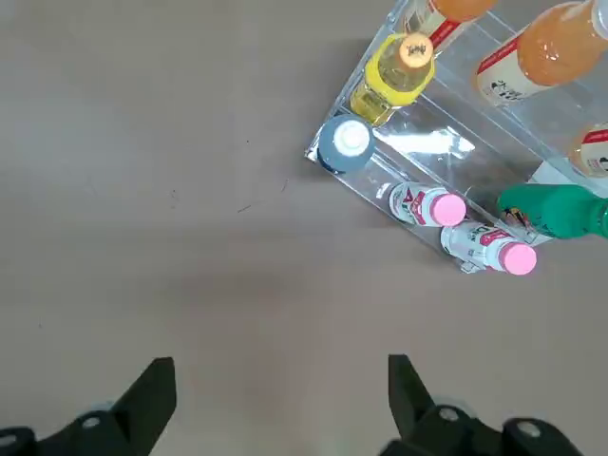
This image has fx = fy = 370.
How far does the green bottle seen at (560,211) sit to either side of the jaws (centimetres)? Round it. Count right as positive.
30
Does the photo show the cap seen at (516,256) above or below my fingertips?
Above.
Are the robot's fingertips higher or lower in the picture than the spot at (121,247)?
Lower.
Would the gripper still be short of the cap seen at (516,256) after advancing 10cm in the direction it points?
Yes.
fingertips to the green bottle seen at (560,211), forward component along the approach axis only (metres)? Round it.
0.26
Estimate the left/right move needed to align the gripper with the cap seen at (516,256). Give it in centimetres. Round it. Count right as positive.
27
